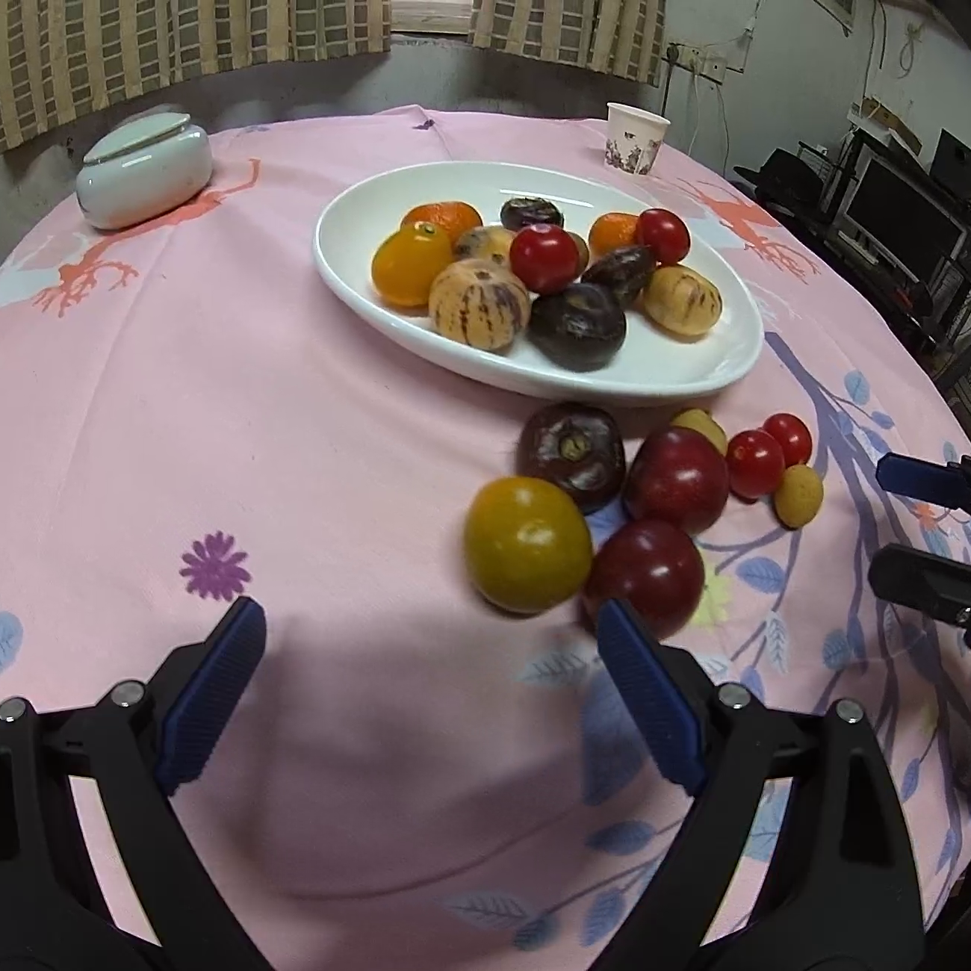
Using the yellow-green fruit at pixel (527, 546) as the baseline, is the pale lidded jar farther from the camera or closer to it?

farther

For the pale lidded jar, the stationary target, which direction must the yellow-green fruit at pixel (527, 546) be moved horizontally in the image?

left

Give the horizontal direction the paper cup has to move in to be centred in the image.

left

